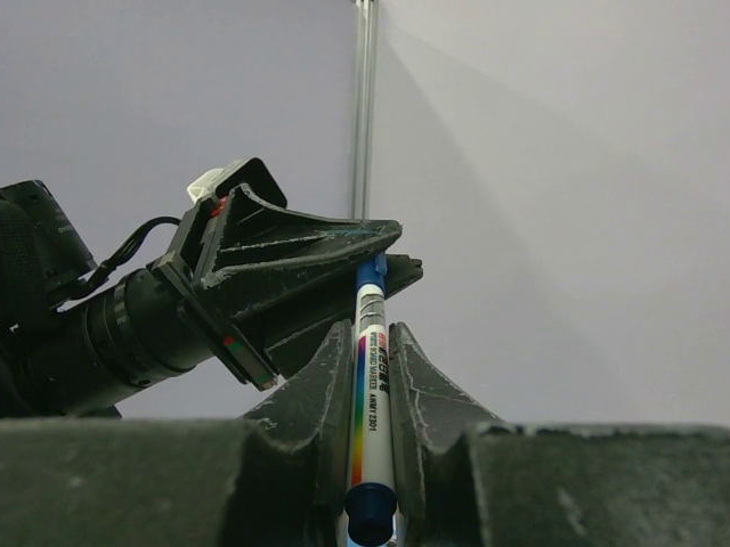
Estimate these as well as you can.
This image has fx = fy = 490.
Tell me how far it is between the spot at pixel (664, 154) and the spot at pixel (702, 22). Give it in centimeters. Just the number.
15.8
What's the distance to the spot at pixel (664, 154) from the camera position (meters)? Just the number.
0.620
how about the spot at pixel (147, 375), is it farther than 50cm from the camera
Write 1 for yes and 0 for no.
0
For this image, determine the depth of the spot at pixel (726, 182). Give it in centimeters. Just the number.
58.1
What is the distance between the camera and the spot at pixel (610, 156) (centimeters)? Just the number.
66.1
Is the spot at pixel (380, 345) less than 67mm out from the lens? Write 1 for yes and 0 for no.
0
